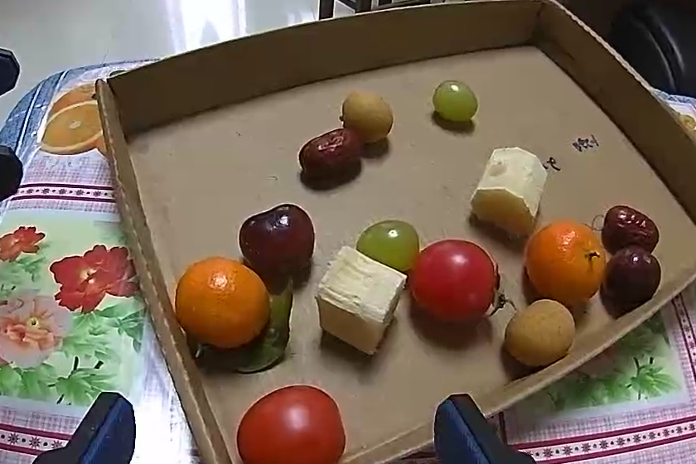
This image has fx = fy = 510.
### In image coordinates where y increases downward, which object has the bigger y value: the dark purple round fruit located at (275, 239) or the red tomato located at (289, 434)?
The red tomato

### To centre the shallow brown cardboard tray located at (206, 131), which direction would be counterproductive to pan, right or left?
Right

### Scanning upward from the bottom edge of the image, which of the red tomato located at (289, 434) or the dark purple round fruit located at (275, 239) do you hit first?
The red tomato

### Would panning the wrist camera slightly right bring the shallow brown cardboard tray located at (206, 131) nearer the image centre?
No

